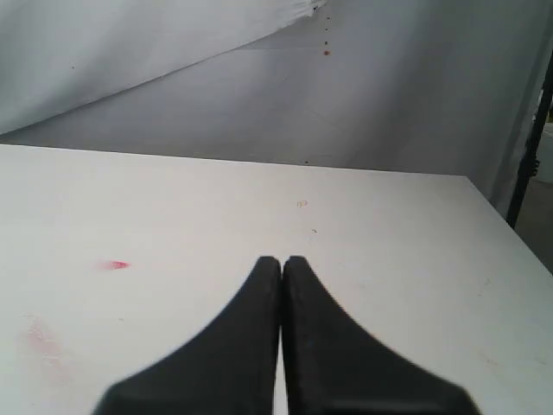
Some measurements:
Input: What's the camera's distance to the dark stand located at (532, 138) in cm? Roughly is fine. Format: JSON
Output: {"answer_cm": 67}
Input: From where the camera stands, is the surface at (78, 242) or the surface at (466, 333) closer? Format: JSON
Output: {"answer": "surface at (466, 333)"}
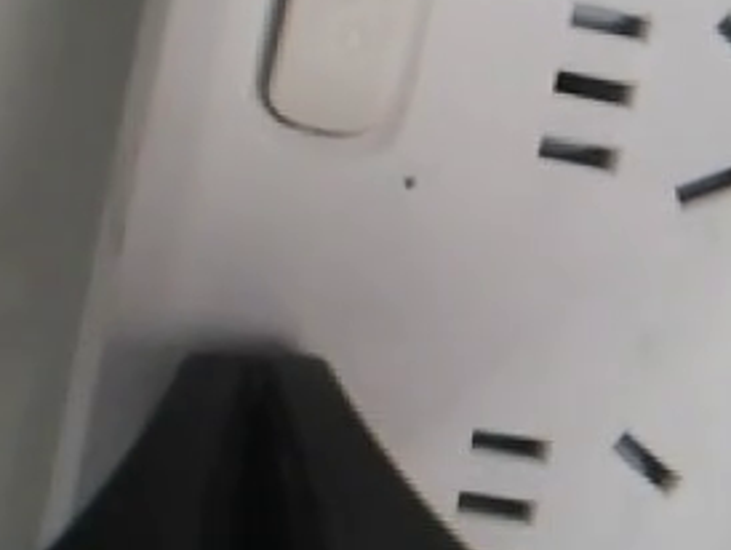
Input: What's the camera's distance to the surface at (310, 273) in cm? Roughly is fine. Format: JSON
Output: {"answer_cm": 12}
